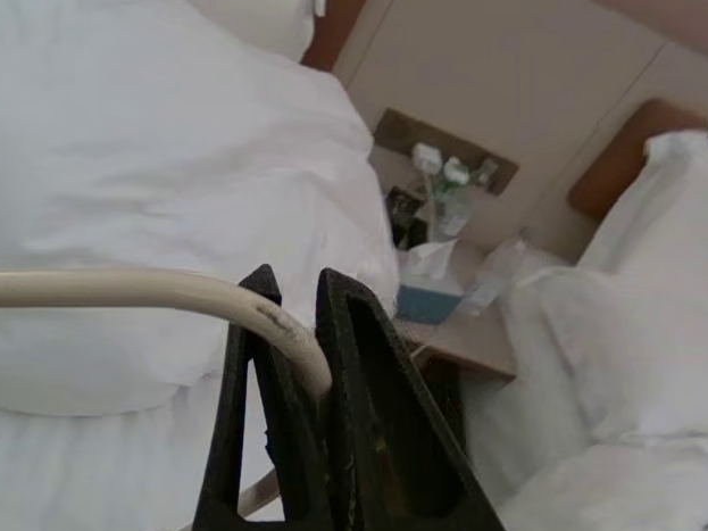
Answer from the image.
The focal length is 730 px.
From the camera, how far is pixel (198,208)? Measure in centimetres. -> 89.4 centimetres
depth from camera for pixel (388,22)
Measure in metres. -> 1.567 metres
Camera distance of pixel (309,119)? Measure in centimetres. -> 107.4 centimetres
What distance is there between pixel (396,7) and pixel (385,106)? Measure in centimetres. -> 20.6 centimetres
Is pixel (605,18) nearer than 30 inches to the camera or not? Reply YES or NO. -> NO
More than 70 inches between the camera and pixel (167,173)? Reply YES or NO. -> NO
